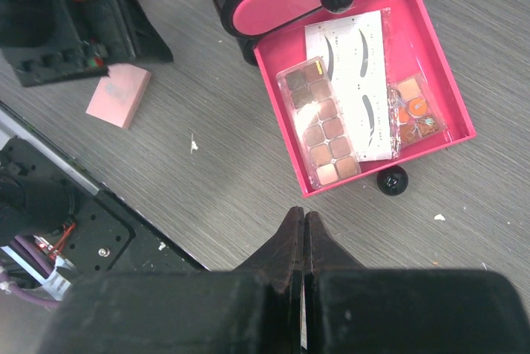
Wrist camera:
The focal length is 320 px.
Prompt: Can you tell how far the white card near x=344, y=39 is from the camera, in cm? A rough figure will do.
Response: About 33 cm.

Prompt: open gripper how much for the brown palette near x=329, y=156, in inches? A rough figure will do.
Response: About 2 in.

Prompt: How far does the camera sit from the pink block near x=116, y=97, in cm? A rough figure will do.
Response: About 38 cm.

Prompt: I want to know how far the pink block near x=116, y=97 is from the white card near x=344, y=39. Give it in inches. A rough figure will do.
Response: About 11 in.

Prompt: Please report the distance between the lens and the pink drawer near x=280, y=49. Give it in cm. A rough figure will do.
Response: About 35 cm.

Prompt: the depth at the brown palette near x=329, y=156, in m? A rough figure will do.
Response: About 0.33 m.

